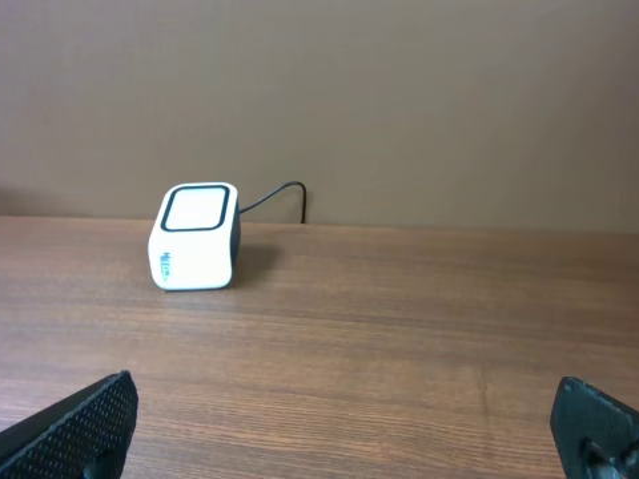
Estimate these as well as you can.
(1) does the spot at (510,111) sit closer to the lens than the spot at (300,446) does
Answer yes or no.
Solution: no
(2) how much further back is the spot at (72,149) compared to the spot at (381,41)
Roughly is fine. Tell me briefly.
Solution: 14 cm, approximately.
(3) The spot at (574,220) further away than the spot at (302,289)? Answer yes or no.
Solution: yes
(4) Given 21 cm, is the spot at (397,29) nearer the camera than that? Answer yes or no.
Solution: no
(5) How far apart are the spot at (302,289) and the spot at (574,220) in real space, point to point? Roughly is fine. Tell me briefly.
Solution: About 39 cm apart.
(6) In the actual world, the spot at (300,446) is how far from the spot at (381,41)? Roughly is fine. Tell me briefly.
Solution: Around 45 cm, point to point.
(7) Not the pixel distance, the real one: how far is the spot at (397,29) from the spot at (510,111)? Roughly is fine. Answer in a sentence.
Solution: That's roughly 17 cm.
